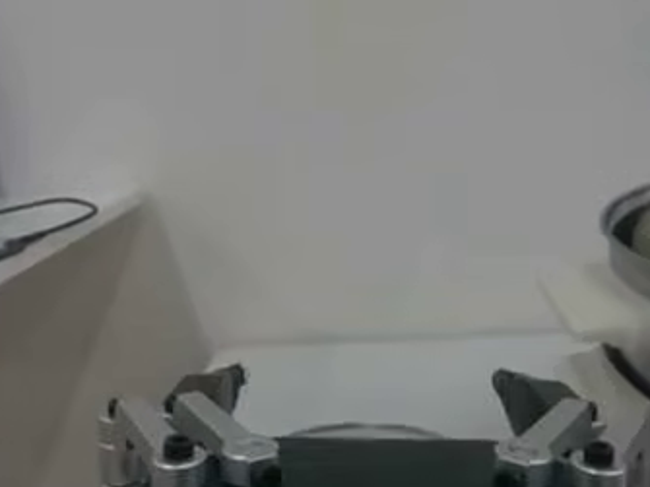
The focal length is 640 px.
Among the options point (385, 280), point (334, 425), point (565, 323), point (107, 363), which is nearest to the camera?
point (565, 323)

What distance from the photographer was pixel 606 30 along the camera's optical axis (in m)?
0.62

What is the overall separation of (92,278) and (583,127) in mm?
596

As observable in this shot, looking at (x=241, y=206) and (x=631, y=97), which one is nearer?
(x=631, y=97)

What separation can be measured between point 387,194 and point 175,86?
0.27 meters

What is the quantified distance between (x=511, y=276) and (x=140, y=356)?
1.519 feet

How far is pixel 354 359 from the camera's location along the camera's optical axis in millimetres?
706

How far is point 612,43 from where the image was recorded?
0.63 metres

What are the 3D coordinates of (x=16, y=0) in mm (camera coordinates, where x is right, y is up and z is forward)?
(-349, 275, 722)

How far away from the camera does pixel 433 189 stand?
2.280 ft

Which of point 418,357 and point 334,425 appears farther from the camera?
point 418,357

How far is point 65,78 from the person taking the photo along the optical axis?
0.73 metres

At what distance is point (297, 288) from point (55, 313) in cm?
31.7

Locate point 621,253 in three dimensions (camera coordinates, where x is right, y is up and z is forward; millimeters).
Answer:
(156, -5, 329)

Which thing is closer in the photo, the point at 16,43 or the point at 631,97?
the point at 631,97

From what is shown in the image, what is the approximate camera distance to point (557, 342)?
0.68 m

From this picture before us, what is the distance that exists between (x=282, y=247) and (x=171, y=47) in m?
0.25

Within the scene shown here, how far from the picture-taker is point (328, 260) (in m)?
0.74

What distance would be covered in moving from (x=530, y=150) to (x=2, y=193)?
0.62m

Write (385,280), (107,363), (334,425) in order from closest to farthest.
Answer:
1. (334,425)
2. (385,280)
3. (107,363)

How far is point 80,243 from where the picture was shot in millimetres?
781

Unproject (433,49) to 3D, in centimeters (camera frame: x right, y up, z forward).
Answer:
(11.4, 20.3, 65.8)

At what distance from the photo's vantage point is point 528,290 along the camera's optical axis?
2.315ft
